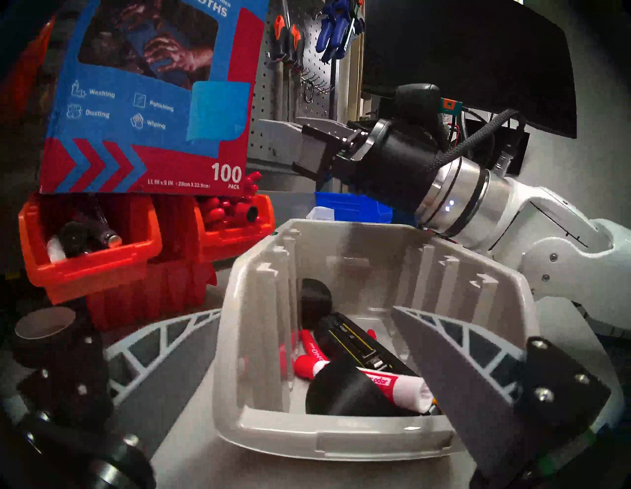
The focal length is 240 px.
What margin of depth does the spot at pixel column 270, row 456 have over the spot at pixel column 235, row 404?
39 mm

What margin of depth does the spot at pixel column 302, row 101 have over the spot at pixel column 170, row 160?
391 mm

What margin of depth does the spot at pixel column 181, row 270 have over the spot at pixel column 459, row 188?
96 mm

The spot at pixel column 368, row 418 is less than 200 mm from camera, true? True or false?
true

